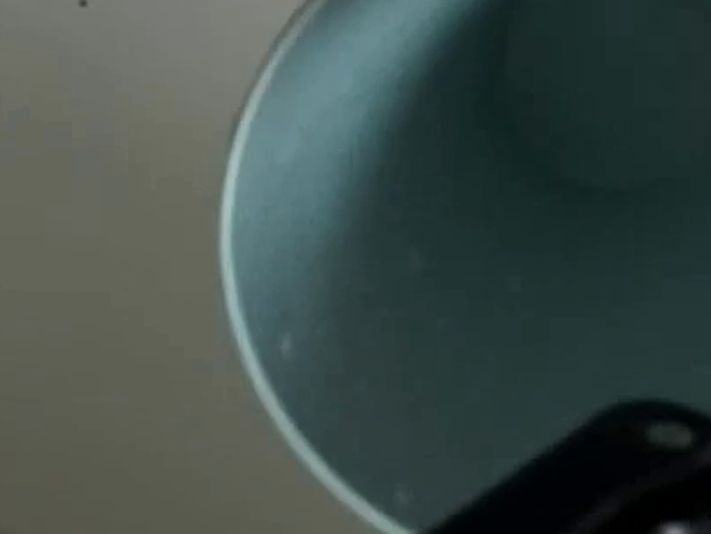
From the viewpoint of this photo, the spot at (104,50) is 30.4 cm away.
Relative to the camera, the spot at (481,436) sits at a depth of 19.4 cm.
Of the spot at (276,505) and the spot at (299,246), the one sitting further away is the spot at (276,505).
